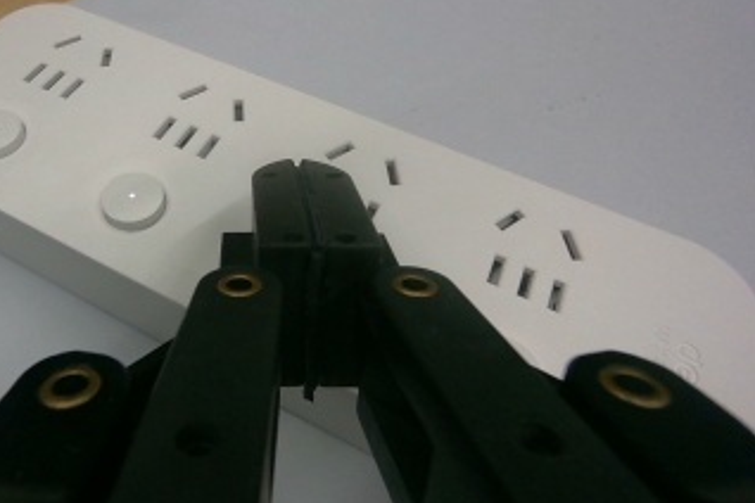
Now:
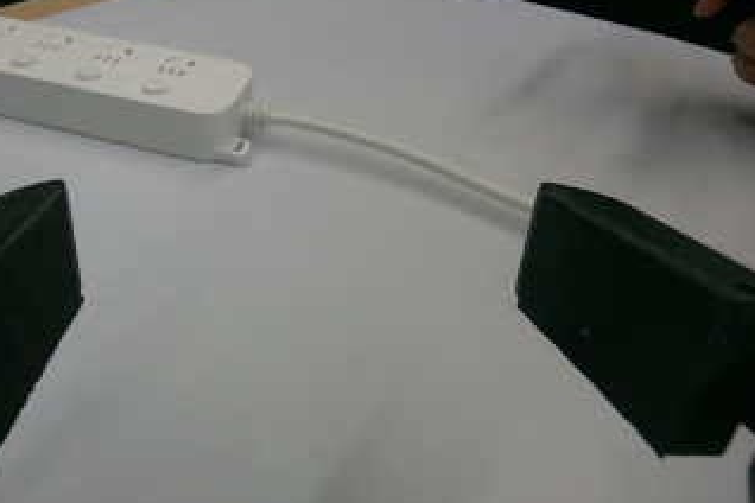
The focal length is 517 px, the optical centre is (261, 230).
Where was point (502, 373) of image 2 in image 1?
out of view
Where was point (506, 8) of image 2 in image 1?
out of view
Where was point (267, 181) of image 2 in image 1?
out of view
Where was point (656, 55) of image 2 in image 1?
out of view
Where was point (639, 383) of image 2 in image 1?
on the gripper
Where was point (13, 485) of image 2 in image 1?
out of view
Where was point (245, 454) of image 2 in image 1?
out of view
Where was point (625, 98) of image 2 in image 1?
out of view
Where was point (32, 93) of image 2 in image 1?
[151, 303]
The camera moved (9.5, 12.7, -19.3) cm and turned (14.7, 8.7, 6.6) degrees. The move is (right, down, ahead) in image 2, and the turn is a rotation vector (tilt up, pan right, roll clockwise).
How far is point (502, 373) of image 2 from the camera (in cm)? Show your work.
In image 1: out of view, so can't triangulate
Estimated depth ≈ 19.7 cm
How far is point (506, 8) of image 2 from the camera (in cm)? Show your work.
In image 1: out of view, so can't triangulate
Estimated depth ≈ 51.9 cm
